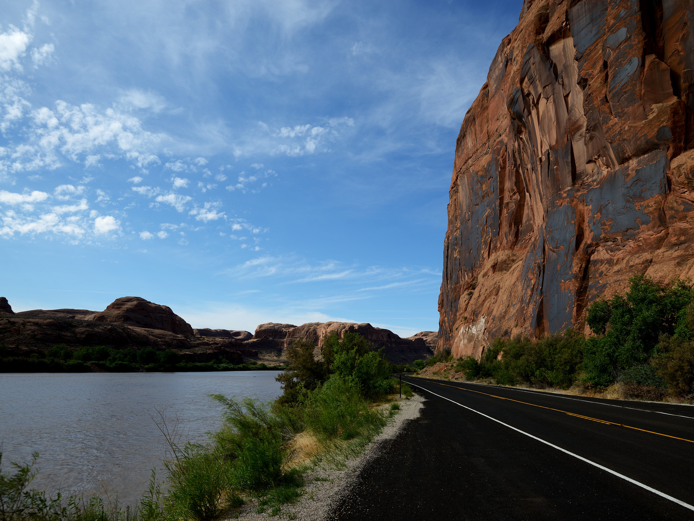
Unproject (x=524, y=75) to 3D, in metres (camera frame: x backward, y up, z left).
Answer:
(-44.34, 20.97, -20.20)

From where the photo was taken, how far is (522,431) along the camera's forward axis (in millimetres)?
10390

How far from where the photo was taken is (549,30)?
131 ft

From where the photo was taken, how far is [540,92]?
4169cm

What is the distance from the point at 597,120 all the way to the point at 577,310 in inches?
646

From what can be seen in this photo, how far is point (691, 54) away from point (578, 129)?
994cm

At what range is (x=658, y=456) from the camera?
7161 millimetres

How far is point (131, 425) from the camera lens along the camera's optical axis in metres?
20.4

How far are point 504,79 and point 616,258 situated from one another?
134 ft

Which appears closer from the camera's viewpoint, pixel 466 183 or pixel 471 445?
pixel 471 445

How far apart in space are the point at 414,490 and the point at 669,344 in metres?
18.1

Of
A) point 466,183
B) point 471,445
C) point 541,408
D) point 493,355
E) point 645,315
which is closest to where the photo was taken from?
point 471,445

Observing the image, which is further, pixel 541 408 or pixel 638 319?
pixel 638 319

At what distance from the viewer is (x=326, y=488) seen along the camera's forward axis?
6423mm

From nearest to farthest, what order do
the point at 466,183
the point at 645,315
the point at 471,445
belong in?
the point at 471,445 < the point at 645,315 < the point at 466,183

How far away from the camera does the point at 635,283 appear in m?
22.1

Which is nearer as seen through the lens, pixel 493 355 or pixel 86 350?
pixel 493 355

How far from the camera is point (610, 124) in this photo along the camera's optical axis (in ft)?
105

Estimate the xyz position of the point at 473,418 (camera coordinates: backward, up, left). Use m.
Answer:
(-13.53, -5.43, -4.36)

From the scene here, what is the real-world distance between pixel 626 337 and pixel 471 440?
1691cm

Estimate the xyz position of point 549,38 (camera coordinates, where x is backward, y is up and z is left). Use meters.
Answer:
(-39.76, 22.58, -20.65)

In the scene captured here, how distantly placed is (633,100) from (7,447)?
42839mm

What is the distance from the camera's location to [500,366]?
3973 centimetres
